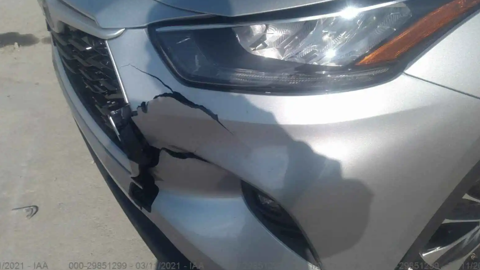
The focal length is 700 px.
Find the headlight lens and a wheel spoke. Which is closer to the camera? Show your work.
Headlight lens: at (323, 36), depth ≈ 141.4 cm
Wheel spoke: at (461, 220), depth ≈ 168.3 cm
Depths: 141.4 < 168.3
Answer: headlight lens
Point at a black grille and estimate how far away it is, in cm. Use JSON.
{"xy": [91, 75], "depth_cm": 172.2}
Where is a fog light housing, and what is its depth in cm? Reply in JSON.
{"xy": [278, 222], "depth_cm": 147.4}
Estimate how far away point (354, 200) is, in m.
1.409
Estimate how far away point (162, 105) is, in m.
1.443
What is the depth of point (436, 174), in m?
1.425
